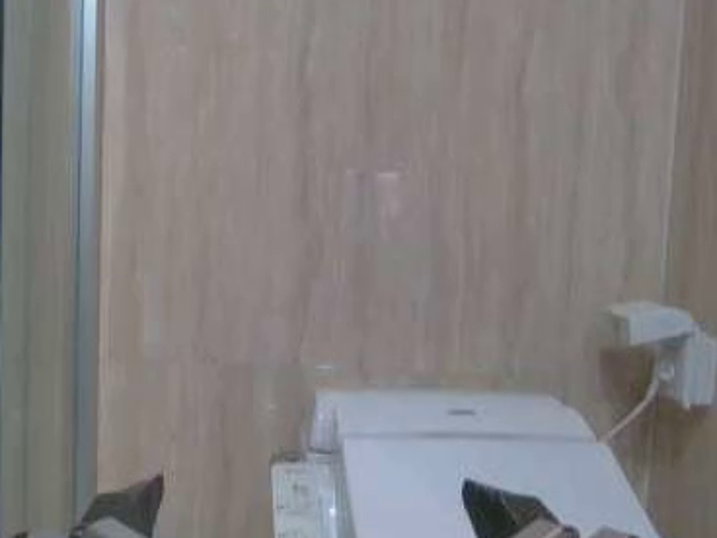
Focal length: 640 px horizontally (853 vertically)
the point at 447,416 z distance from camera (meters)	0.92
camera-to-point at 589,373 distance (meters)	1.23
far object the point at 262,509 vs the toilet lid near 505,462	point at 262,509
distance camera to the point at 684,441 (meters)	1.18
